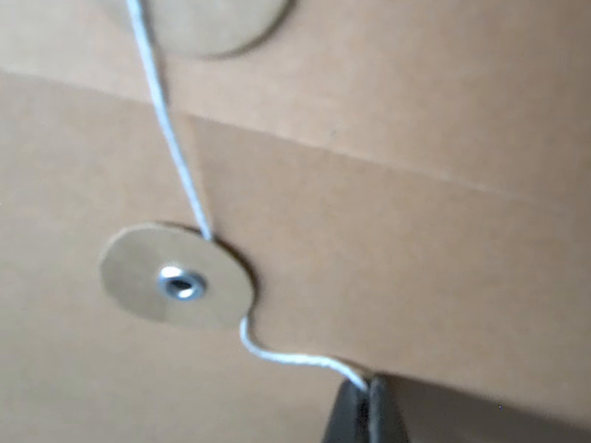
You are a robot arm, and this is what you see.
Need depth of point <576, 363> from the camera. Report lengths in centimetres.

~8.5 centimetres

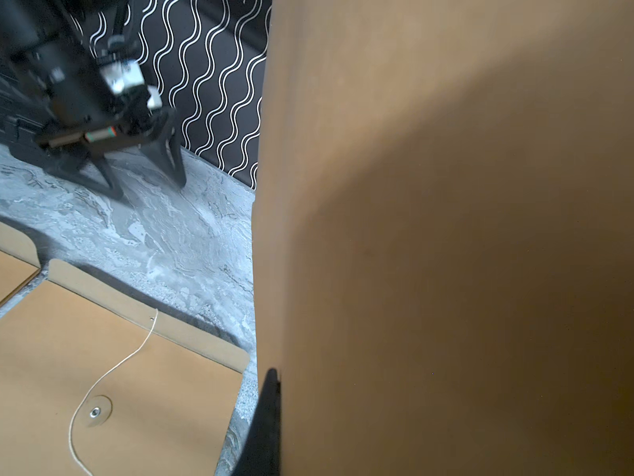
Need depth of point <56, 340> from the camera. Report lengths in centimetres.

~22.8 centimetres

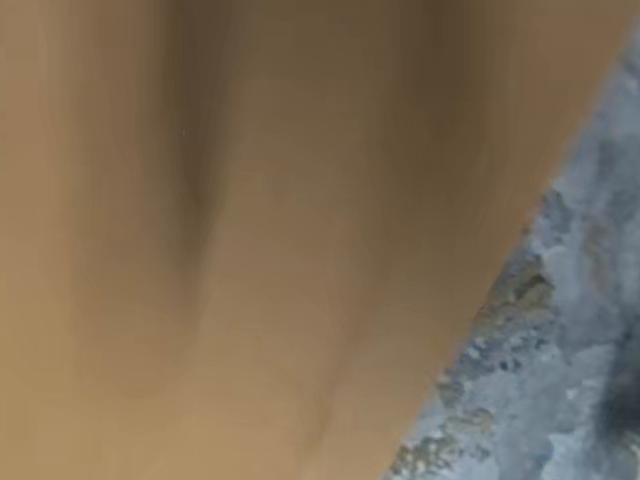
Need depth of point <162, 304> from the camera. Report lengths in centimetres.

~14.6 centimetres

